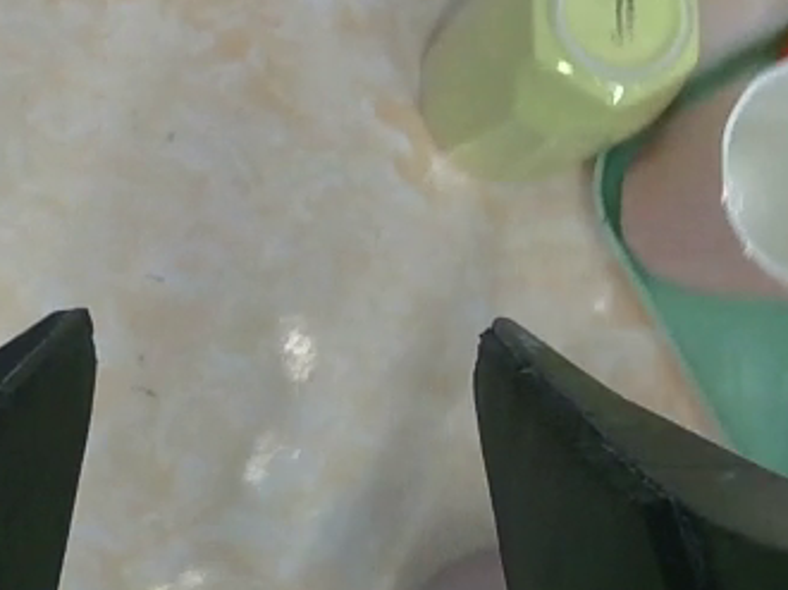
### What is the fingertip distance to the yellow-green mug?
Approximately 0.20 m

